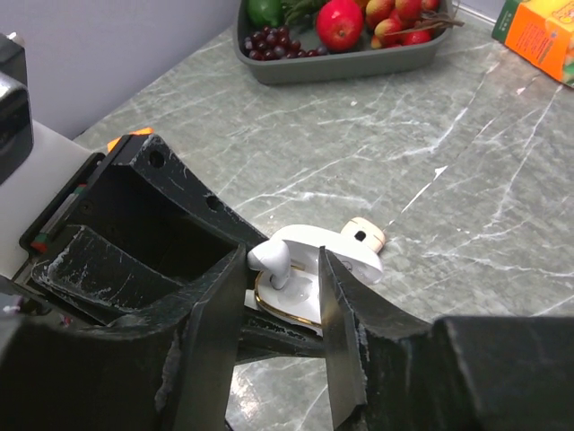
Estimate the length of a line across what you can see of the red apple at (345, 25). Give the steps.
True size ≈ 7.7 cm
Edges: (316, 25), (362, 25)
Apparent size = 362 − 316 = 46 px
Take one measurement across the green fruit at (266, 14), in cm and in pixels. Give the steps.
True size ≈ 6.3 cm
Edges: (247, 14), (282, 14)
Apparent size = 282 − 247 = 35 px
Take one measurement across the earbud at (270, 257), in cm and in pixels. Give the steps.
True size ≈ 1.9 cm
Edges: (257, 246), (289, 273)
Apparent size = √((289 − 257)² + (273 − 246)²) = 42 px
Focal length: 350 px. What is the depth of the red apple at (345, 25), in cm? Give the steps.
Depth = focal length × true size / apparent size = 350 × 7.7 / 46 = 58.6 cm
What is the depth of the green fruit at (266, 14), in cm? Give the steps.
Depth = focal length × true size / apparent size = 350 × 6.3 / 35 = 63.0 cm
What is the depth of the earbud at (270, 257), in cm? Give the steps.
Depth = focal length × true size / apparent size = 350 × 1.9 / 42 = 15.8 cm
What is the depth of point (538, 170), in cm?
47.3
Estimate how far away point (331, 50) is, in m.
0.601
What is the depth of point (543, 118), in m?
0.508
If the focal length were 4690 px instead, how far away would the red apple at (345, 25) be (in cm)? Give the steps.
Depth = focal length × true size / apparent size = 4690 × 7.7 / 46 = 785.1 cm
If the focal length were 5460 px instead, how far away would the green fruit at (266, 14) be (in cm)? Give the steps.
Depth = focal length × true size / apparent size = 5460 × 6.3 / 35 = 982.8 cm
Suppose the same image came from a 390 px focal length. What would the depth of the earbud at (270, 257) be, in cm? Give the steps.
Depth = focal length × true size / apparent size = 390 × 1.9 / 42 = 17.6 cm
